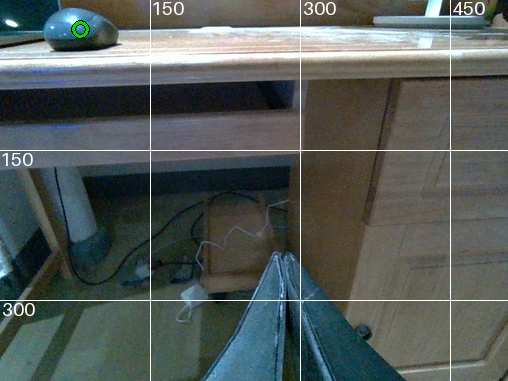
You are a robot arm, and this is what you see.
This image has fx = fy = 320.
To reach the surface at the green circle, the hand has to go left.
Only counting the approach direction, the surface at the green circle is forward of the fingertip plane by 299 millimetres.
